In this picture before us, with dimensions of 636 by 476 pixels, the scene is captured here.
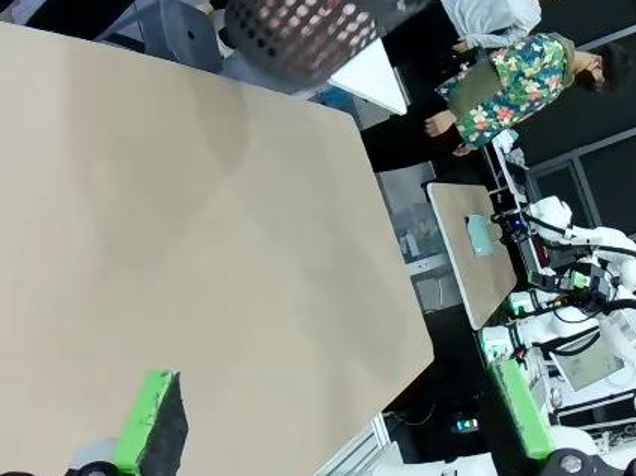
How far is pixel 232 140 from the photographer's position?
782 millimetres

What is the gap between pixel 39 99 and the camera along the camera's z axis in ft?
1.63

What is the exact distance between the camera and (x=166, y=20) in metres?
1.52

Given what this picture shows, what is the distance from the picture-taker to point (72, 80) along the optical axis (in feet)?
1.79

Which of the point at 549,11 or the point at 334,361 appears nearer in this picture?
the point at 334,361

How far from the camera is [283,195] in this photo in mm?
858

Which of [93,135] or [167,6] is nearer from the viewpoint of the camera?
[93,135]

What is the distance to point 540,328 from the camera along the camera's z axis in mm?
2040

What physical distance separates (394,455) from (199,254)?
78.3 centimetres

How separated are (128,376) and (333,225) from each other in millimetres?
546

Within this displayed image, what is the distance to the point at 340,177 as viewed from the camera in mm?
1070

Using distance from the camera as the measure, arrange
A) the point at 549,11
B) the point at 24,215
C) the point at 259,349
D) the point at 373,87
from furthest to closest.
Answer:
1. the point at 549,11
2. the point at 373,87
3. the point at 259,349
4. the point at 24,215

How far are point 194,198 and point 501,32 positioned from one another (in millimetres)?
2930

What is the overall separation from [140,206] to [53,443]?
280mm

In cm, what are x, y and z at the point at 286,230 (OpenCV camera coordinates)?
(-4.9, -1.1, 83.9)

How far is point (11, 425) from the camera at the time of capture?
1.227 ft

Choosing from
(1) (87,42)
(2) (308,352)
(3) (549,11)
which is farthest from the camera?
(3) (549,11)

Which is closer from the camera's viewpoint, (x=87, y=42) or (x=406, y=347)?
(x=87, y=42)

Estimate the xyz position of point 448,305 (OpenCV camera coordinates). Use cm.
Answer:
(50.8, 26.5, 206.8)

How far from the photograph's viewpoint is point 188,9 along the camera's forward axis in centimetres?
164.5

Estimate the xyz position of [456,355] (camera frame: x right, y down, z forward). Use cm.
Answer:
(53.8, 46.0, 205.1)

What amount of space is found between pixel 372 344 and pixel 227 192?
1.315ft

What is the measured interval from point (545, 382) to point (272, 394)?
235.9 cm
